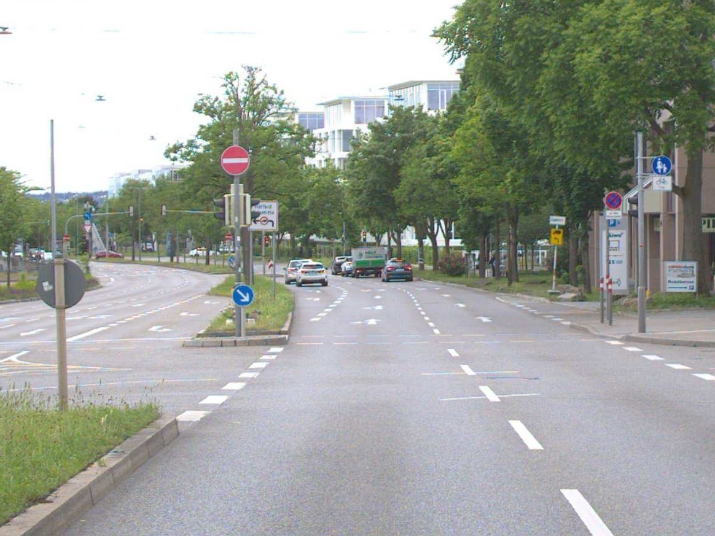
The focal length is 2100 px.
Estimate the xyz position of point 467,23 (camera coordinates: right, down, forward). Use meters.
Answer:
(3.18, -7.03, 60.93)

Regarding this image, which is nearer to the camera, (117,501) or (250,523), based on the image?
(250,523)

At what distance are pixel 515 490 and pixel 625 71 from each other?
142 feet

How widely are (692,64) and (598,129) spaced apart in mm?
3458

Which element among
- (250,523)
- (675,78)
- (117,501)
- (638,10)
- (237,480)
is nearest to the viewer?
(250,523)

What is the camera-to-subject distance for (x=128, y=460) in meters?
14.5

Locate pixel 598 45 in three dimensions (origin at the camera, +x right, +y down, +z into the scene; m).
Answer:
(6.59, -6.06, 57.36)

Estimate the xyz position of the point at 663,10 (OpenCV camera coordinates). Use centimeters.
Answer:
(818, -686, 5609)

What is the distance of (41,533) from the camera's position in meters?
10.8

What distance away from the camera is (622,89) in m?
56.1

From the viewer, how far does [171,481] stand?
47.6ft

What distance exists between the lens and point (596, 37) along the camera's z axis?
189 feet

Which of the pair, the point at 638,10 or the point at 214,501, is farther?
the point at 638,10

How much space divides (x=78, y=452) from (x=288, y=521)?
7.55 ft

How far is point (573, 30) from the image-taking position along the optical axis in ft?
192

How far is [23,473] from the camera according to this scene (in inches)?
492

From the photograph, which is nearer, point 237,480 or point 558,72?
point 237,480

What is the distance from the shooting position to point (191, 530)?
12.0 metres

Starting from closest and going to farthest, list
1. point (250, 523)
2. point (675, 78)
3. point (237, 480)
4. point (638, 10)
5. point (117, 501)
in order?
point (250, 523), point (117, 501), point (237, 480), point (638, 10), point (675, 78)

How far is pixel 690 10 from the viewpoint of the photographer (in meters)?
55.9

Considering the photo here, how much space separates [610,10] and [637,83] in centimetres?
223

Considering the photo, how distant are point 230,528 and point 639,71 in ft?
150

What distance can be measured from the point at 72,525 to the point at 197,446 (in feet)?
18.4
